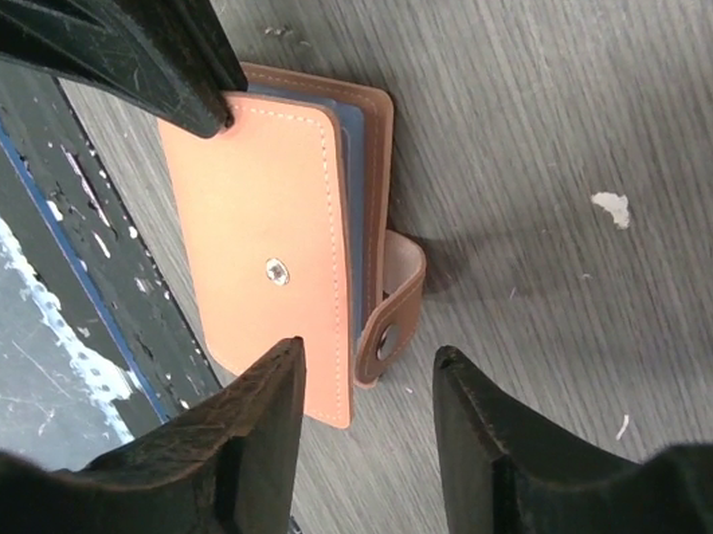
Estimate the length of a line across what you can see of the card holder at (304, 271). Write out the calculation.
Actual size ≈ 11.1 cm
Edges: (265, 67), (343, 426)
Apparent size = √((343 - 265)² + (426 - 67)²) = 367 px
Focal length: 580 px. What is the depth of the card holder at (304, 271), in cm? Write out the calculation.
Depth = focal length × actual size / apparent size = 580 × 11.1 / 367 = 17.5 cm
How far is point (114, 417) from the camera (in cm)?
34.5
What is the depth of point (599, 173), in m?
0.134
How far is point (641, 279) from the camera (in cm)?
14.0
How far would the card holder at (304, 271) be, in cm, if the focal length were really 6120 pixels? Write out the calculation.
Depth = focal length × actual size / apparent size = 6120 × 11.1 / 367 = 185.1 cm
